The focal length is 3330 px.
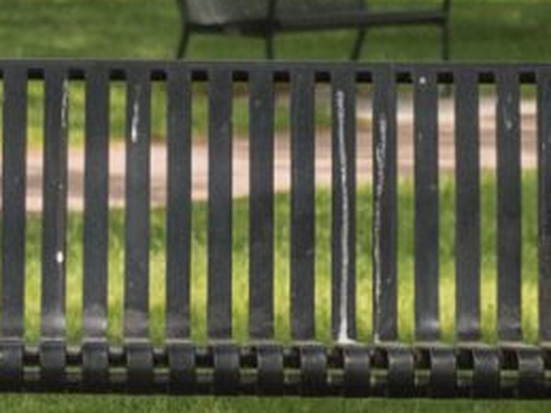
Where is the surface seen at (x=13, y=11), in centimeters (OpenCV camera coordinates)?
(-159, -118, 2013)

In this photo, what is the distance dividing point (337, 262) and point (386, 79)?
1.19 ft

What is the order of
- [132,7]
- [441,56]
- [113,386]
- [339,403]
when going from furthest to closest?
[132,7] > [441,56] > [339,403] > [113,386]

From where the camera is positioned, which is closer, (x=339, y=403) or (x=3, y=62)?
(x=3, y=62)

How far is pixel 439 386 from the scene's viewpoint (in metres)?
5.92

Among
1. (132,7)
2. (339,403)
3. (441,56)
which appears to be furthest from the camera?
(132,7)

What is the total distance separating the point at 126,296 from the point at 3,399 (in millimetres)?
2070

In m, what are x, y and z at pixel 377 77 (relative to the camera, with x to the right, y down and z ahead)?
(0.19, -0.25, 6.37)

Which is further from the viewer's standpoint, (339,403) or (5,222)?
(339,403)

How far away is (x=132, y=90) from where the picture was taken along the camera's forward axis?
20.9ft

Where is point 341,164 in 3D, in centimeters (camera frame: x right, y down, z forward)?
(13, -8, 642)

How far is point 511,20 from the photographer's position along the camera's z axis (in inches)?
795

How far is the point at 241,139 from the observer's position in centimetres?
1359

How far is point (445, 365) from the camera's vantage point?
233 inches

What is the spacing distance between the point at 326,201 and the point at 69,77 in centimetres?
519

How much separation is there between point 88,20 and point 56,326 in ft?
44.6

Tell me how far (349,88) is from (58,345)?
833mm

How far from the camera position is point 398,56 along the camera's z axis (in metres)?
18.1

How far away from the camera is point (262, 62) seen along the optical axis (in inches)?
253

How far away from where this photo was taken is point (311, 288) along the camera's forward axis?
6.28m

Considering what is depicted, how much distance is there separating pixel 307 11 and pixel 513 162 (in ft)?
34.0

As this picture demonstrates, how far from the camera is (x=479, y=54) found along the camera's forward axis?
18.0 meters
